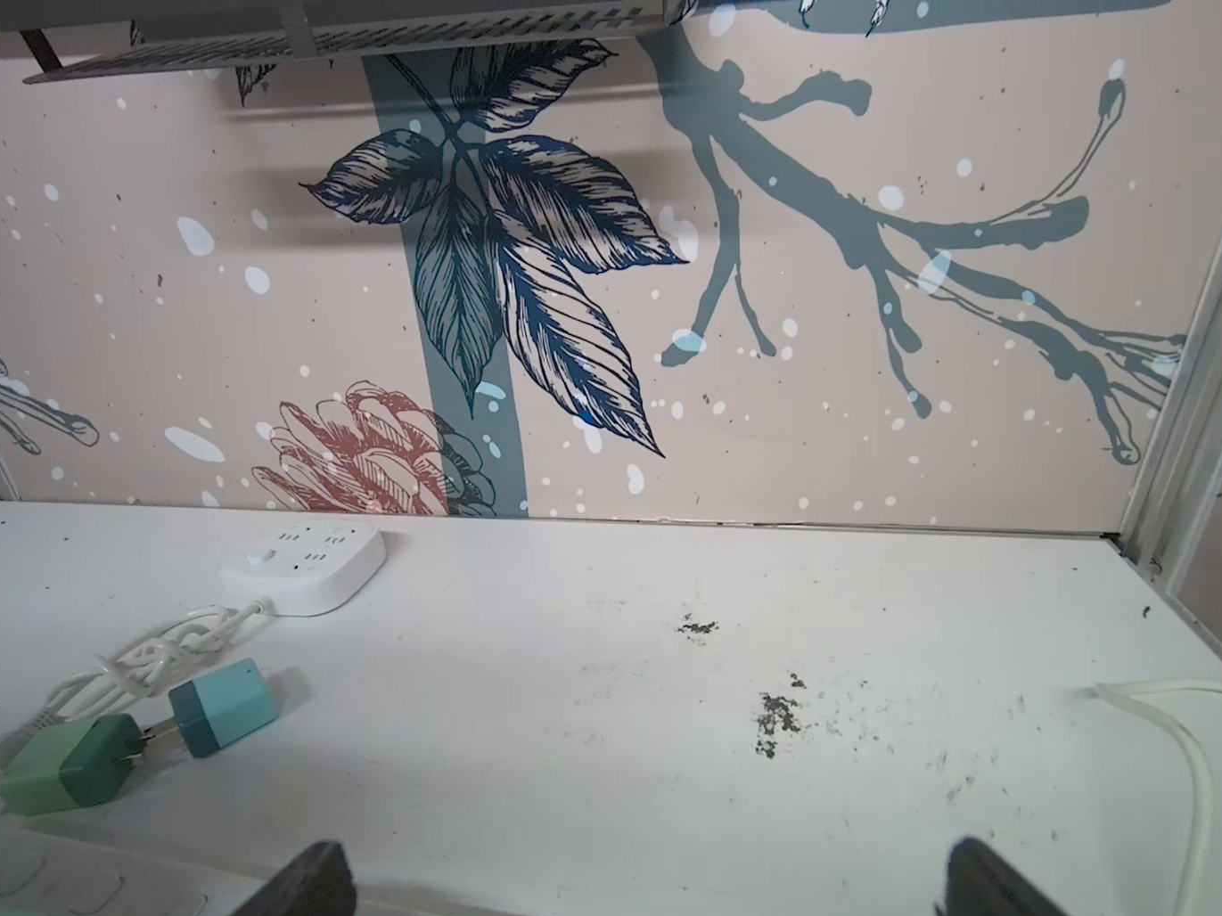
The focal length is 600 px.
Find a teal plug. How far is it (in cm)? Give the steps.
Position in the image: (225, 703)
Opposite edges: (205, 674), (238, 738)
Apparent size = √((238 − 205)² + (738 − 674)²) = 72 px
Real size ≈ 4.2 cm
Depth = focal length × real size / apparent size = 600 × 4.2 / 72 = 35.0 cm
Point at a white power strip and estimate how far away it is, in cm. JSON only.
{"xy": [307, 569], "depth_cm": 45.5}
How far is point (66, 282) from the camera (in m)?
0.58
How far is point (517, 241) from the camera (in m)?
0.52
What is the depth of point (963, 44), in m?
0.41
